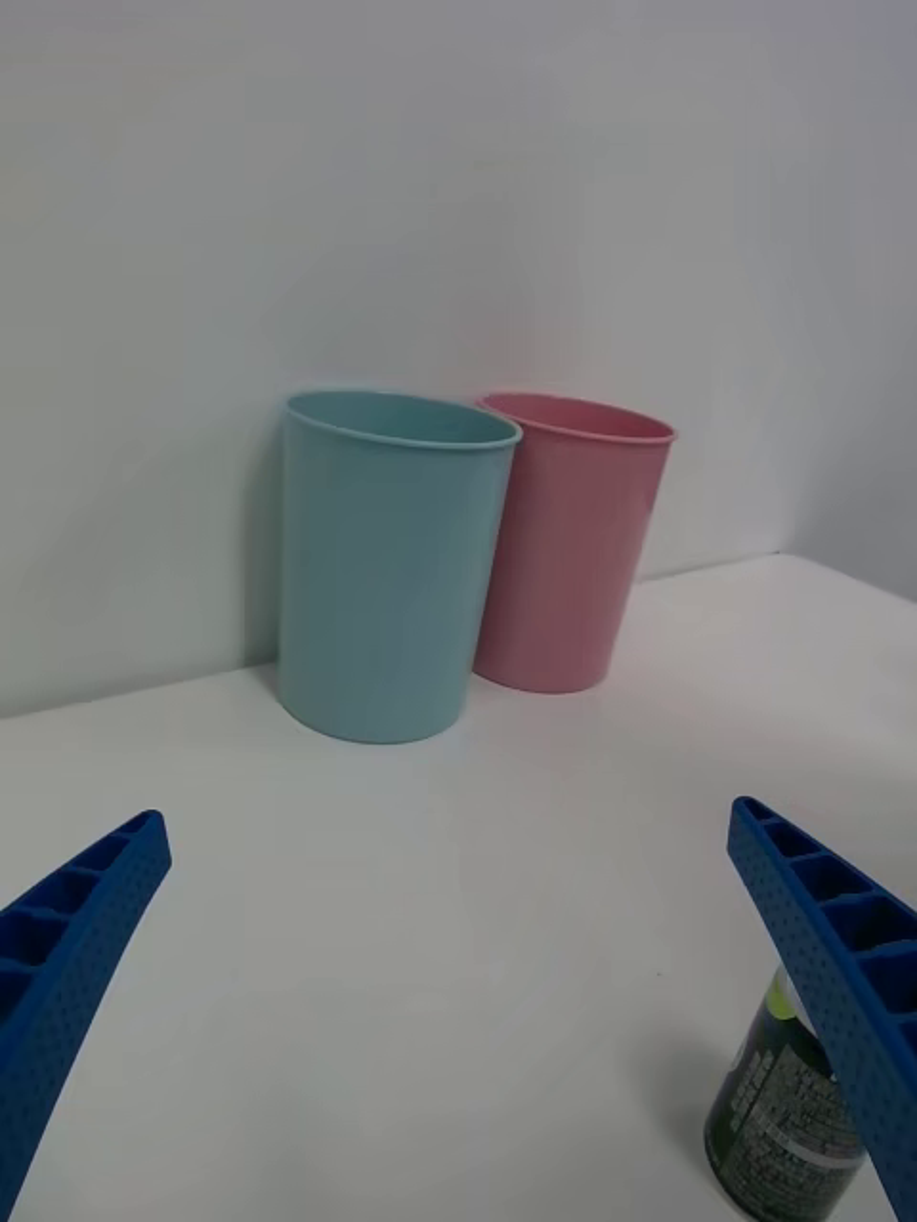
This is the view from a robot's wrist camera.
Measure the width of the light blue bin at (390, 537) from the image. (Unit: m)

0.143m

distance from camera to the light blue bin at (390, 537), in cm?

47.6cm

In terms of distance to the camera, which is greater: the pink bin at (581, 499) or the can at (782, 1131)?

the pink bin

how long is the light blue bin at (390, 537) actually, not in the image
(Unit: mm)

265mm

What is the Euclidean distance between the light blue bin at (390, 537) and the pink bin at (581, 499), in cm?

16.9cm

